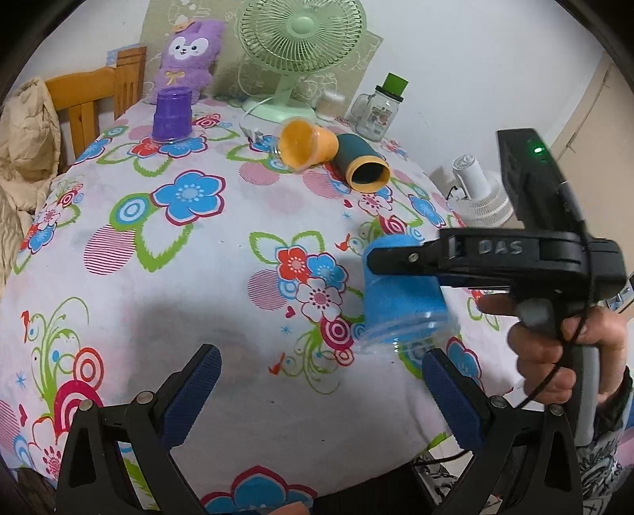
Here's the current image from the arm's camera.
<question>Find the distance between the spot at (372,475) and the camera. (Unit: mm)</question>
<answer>131 mm.</answer>
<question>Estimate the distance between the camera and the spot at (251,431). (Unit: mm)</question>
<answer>129 mm.</answer>
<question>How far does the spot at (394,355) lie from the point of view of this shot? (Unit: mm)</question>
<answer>199 mm.</answer>
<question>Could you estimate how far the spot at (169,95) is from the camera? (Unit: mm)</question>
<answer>212 mm.</answer>
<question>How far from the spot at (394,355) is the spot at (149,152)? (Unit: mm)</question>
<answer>389 mm.</answer>
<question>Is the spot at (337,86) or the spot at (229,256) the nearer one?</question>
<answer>The spot at (229,256).</answer>
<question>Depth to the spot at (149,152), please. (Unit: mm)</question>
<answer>245 mm.</answer>
